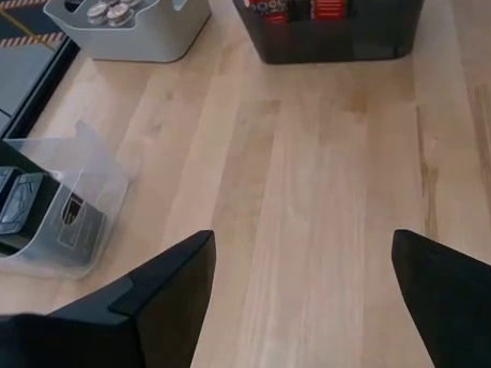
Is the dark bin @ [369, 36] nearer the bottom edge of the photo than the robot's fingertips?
No.
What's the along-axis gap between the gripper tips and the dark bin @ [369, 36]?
Something like 29.5 cm.
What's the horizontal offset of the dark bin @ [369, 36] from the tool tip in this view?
9.3 cm right, more or less.
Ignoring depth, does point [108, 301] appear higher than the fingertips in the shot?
No.
